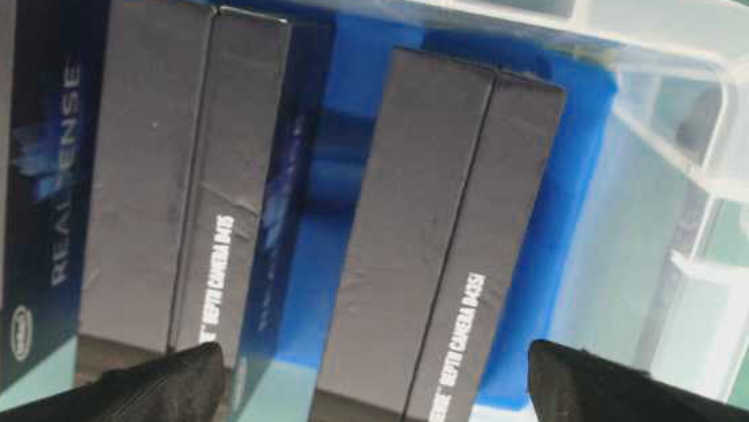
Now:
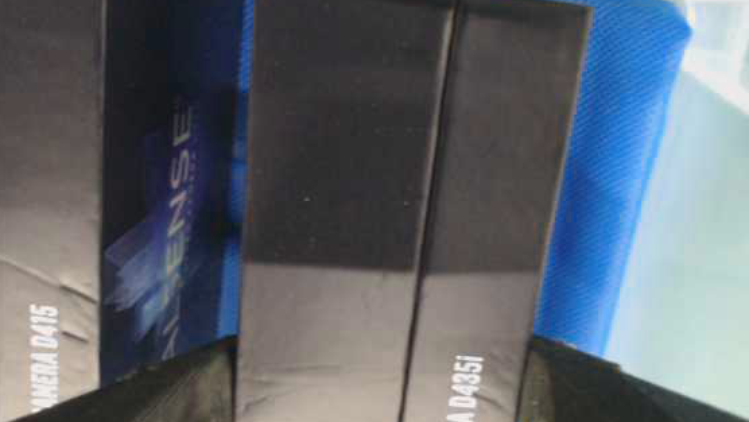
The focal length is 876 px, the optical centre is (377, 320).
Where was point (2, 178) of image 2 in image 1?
[213, 139]
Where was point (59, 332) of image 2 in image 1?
[233, 233]
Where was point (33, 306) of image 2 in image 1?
[219, 216]
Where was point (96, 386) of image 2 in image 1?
[248, 268]
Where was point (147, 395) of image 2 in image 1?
on the gripper
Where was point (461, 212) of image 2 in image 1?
[472, 170]
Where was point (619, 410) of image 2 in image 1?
on the gripper
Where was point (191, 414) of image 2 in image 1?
on the gripper
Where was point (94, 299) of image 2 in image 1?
[256, 214]
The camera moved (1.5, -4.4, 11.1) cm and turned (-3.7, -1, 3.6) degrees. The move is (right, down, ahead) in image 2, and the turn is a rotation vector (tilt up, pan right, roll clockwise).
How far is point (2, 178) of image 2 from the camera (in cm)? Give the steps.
Same point in image 1: (213, 139)
Lens distortion: small
With the camera's turn undone = (213, 139) rotated by (3.7, 1, -3.6) degrees = (213, 90)
Disparity in x = 213 - 2 = 211 px
Pixels from centre = 213 - 377 = -164 px
Depth = (focal length * move right - pixels from centre * move ahead) / disparity = (876 * 1.5 - (-164) * 11.1) / 211 = (1314 - (-1820.4)) / 211 = 3134.4 / 211 = 14.9 cm
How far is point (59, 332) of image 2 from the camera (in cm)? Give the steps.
Same point in image 1: (233, 233)
Lens distortion: small
With the camera's turn undone = (233, 233) rotated by (3.7, 1, -3.6) degrees = (241, 185)
Disparity in x = 241 - 59 = 182 px
Pixels from centre = 241 - 377 = -136 px
Depth = (focal length * move right - pixels from centre * move ahead) / disparity = (876 * 1.5 - (-136) * 11.1) / 182 = (1314 - (-1509.6)) / 182 = 2823.6 / 182 = 15.5 cm
